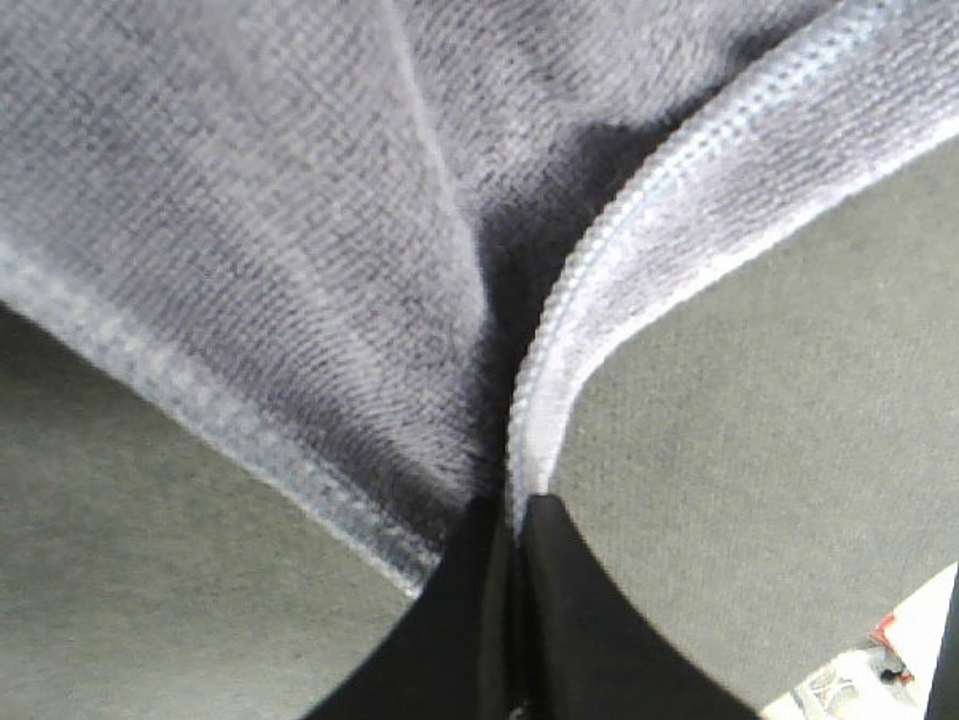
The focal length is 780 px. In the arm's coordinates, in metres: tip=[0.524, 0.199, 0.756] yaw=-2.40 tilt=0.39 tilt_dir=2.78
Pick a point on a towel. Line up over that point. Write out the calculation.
Towel: pixel (287, 239)
Where the gripper would land: (491, 488)
Error right in the picture ≈ -0.026 m
Error up in the picture ≈ 0.044 m
Picture right, in the arm's axes = (cos(yaw), sin(yaw)) = (cos(-2.40), sin(-2.40)) = (-0.737, -0.675)
Picture up, in the arm's axes = (-sin(yaw), cos(yaw)) = (0.675, -0.737)
Move = error right · picture right + error up · picture up = -0.026 · (-0.737, -0.675) + 0.044 · (0.675, -0.737) = (0.049, -0.015) m
Goal = tip + move = (0.524, 0.199) + (0.049, -0.015) = (0.573, 0.184) m
Distance to move = √(0.049² + (-0.015)²) = 0.051 m
Lined up already (within 0.02 m)? 0.051 ≥ 0.02, so no
